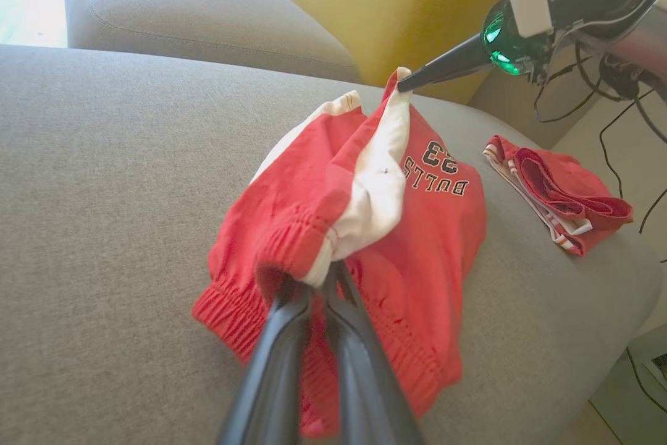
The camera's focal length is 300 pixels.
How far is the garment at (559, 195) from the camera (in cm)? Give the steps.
Actual size ≈ 17.8 cm
Edges: (493, 137), (607, 237)
Size in the image = √((607 - 493)² + (237 - 137)²) = 152 px
Depth = focal length × actual size / size in the image = 300 × 17.8 / 152 = 35.1 cm
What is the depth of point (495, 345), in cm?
21.2
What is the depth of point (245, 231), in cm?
16.1
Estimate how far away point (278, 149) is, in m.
0.233
